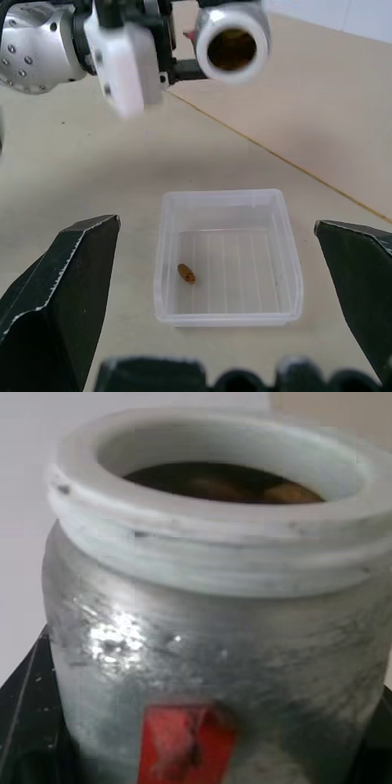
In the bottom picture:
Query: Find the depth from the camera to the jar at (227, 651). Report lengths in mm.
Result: 54
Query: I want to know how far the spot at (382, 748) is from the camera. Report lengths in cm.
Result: 6.6
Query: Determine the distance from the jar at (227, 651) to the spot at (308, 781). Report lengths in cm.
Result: 2.4
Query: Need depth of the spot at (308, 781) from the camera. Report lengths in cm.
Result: 6.4
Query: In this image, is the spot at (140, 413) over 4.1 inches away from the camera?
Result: Nope.
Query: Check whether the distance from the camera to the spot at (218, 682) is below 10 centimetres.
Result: Yep.
